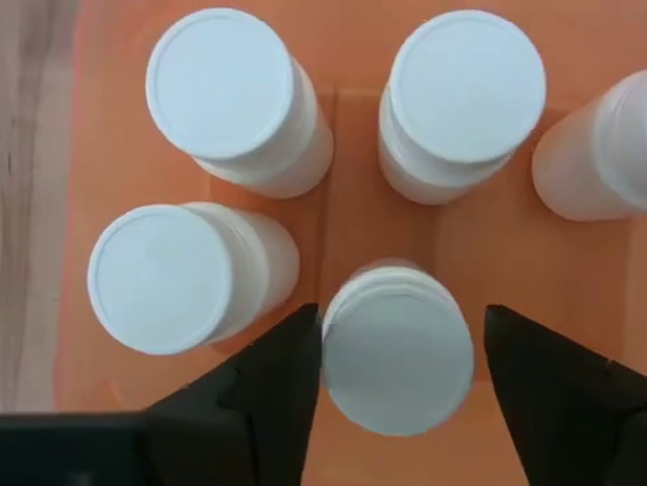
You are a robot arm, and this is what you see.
Q: What's the difference between how far point [45, 301] is and how far point [533, 138] is from the camera, in cm?
A: 3.3cm, approximately.
Q: Checking: how far is point [387, 22] from my camera right now, in cm?
A: 18.5cm.
Q: Is point [605, 255] set back farther from the camera than point [427, 126]? Reply YES or NO.
A: YES
Q: What is the distance between the camera and point [616, 338], in cm?
A: It's about 17.3cm away.
Q: Not the pixel distance, the real one: how far is point [45, 301] from point [223, 209], in cm?
A: Estimated: 12.9cm.
Q: Point [223, 209] — depth, in cm?
A: The depth is 12.7cm.
Q: What's the spatial distance between point [427, 126] and point [616, 338], in cm?
A: About 13.7cm.
